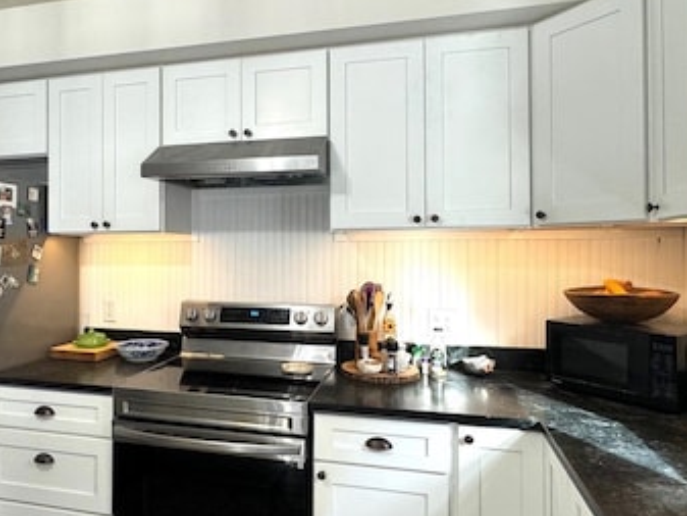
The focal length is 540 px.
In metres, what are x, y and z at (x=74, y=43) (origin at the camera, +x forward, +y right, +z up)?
(2.28, -1.23, 0.97)

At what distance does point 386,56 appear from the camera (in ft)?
7.18

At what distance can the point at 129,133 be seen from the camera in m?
2.37

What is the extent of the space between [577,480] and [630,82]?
1.21 metres

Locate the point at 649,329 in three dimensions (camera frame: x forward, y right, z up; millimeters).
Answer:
(1928, 1010, -235)

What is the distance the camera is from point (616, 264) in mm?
2361

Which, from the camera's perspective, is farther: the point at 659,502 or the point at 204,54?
the point at 204,54

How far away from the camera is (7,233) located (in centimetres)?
225

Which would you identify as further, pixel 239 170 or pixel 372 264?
pixel 372 264

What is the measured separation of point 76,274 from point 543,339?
92.0 inches

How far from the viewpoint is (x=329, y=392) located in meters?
2.01

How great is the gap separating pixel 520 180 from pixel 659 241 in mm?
685

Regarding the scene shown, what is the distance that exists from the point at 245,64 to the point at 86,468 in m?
1.80

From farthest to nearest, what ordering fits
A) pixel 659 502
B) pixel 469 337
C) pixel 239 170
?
pixel 469 337 > pixel 239 170 > pixel 659 502

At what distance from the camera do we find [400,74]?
2.18m

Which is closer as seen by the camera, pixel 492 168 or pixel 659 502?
pixel 659 502

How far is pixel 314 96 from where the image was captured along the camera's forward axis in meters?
2.23

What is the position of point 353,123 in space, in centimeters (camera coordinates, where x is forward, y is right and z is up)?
(221, 3, 56)

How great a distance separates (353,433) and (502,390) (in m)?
0.62

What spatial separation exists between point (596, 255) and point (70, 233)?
2399mm

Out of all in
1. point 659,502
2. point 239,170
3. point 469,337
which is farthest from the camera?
point 469,337

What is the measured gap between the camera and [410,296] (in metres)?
2.50

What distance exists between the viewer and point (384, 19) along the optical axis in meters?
2.06
